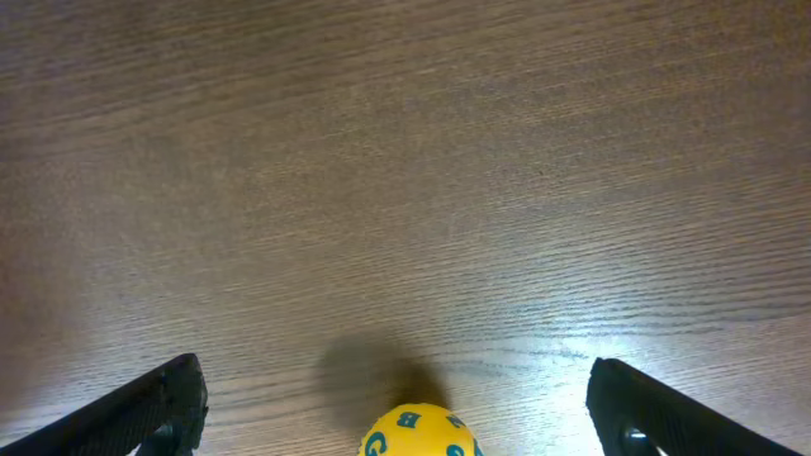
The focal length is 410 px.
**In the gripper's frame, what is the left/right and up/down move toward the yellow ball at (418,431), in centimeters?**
right by 0.8 cm, down by 9.7 cm

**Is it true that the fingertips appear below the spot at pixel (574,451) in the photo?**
no

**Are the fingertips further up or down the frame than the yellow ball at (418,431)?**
up

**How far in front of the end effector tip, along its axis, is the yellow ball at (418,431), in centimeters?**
~6.4 cm

